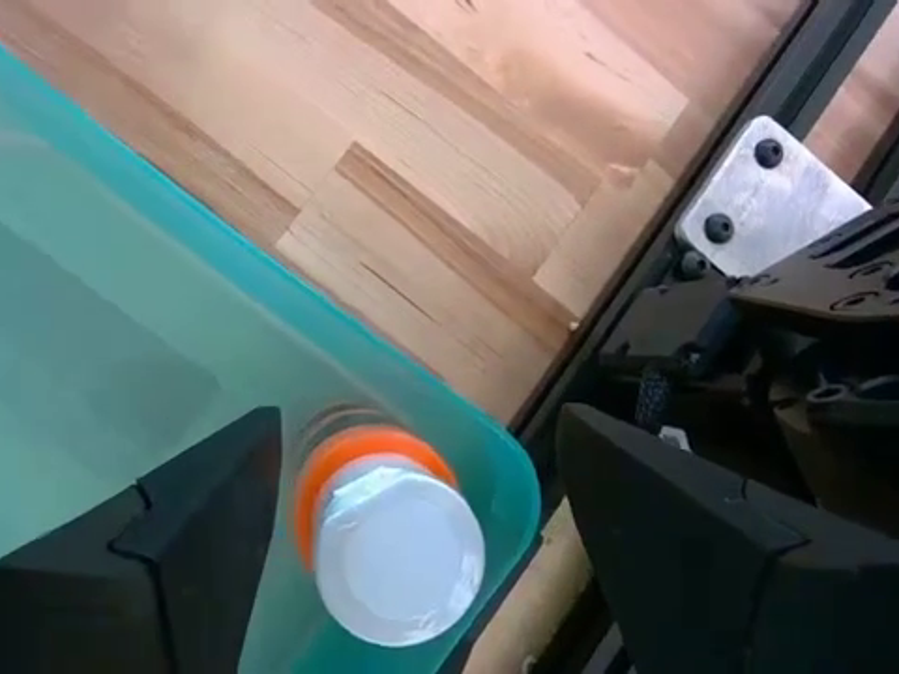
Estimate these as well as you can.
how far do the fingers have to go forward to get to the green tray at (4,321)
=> Around 2.9 inches.
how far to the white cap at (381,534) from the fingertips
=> Around 0.9 inches.
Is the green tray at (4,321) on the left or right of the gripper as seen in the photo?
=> Left.
